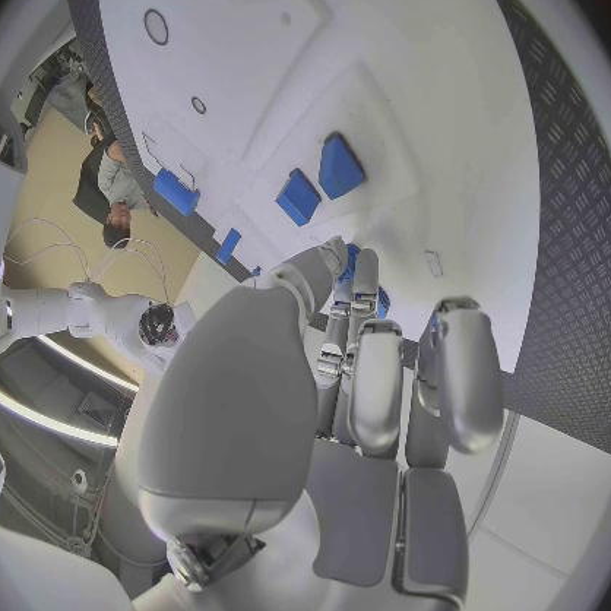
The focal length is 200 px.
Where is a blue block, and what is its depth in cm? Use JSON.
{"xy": [341, 171], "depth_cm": 7.8}
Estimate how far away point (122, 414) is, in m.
2.064
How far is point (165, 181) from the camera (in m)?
0.199
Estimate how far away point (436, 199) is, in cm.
7.4
